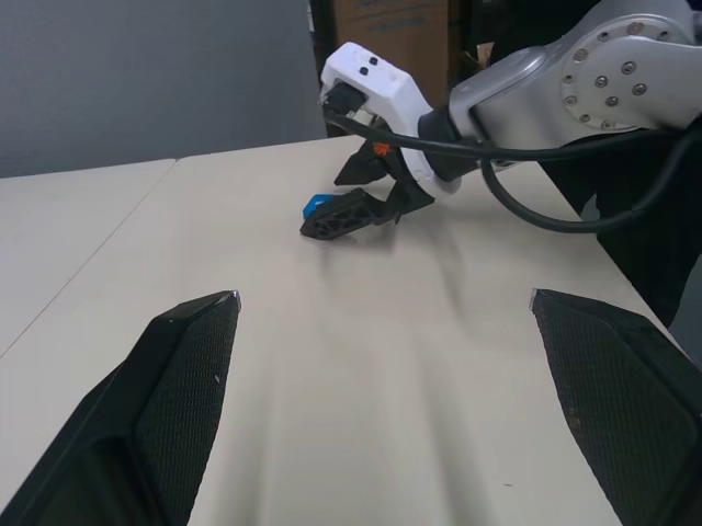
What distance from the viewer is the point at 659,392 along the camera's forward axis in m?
0.063

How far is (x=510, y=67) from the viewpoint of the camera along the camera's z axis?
0.243 m

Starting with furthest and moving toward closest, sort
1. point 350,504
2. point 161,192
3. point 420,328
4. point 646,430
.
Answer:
1. point 161,192
2. point 420,328
3. point 350,504
4. point 646,430

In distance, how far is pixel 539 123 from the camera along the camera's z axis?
24.2cm

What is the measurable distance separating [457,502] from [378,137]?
0.187m

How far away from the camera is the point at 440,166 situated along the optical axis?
11.36 inches

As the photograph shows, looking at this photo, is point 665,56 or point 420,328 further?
point 420,328

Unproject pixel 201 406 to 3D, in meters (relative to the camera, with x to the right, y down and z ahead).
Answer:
(-0.027, 0.026, 0.079)

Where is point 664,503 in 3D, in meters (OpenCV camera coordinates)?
(0.045, 0.034, 0.061)

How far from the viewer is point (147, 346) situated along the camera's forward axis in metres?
0.070

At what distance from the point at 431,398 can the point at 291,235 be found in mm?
197

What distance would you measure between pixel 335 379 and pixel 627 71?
0.217 metres

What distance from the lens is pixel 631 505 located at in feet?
0.224

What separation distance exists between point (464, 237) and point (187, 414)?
291mm

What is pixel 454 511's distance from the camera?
7.16 inches

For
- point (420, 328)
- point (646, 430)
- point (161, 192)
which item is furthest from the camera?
point (161, 192)

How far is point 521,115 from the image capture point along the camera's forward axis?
0.244 m

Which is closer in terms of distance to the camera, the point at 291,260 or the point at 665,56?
the point at 665,56

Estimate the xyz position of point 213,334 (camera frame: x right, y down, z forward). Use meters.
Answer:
(-0.028, 0.014, 0.087)

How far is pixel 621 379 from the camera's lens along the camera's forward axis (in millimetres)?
71

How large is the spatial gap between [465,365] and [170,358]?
201 mm

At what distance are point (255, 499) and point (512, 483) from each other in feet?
0.379

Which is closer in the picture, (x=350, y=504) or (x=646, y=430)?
(x=646, y=430)
